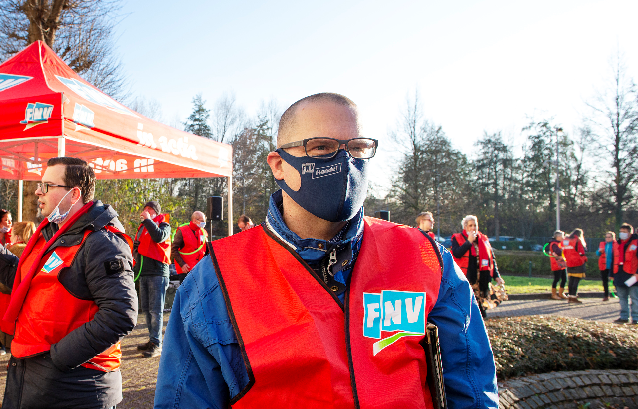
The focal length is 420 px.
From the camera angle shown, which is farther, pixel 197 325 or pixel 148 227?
pixel 148 227

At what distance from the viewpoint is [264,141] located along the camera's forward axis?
3414cm

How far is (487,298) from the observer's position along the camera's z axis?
24.7 ft

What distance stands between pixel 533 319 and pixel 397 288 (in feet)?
19.1

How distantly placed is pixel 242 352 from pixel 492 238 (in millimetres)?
47478

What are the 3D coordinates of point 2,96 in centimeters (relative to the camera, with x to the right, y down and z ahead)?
(-359, -123, 478)

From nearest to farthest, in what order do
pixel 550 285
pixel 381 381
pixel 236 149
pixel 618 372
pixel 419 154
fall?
1. pixel 381 381
2. pixel 618 372
3. pixel 550 285
4. pixel 419 154
5. pixel 236 149

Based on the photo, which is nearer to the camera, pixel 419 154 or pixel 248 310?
pixel 248 310

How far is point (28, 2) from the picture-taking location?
8.82 metres

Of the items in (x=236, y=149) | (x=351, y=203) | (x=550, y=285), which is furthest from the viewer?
(x=236, y=149)

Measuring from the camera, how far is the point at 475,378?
145 cm

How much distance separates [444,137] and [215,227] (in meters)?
21.4

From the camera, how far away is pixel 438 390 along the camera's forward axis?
1.37 meters

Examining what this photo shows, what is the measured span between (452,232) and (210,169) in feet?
81.1

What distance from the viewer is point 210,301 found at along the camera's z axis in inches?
55.0

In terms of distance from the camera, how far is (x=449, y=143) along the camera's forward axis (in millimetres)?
28301

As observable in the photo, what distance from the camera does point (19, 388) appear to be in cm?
225

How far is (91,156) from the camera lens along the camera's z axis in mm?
7260

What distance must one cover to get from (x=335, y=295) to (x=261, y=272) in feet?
0.87

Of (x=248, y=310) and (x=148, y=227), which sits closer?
(x=248, y=310)

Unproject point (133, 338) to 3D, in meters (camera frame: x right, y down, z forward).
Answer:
(-3.03, 2.20, 6.92)

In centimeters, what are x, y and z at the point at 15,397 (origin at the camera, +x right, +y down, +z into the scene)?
(-163, 104, 226)

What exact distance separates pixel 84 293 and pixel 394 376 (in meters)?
1.81
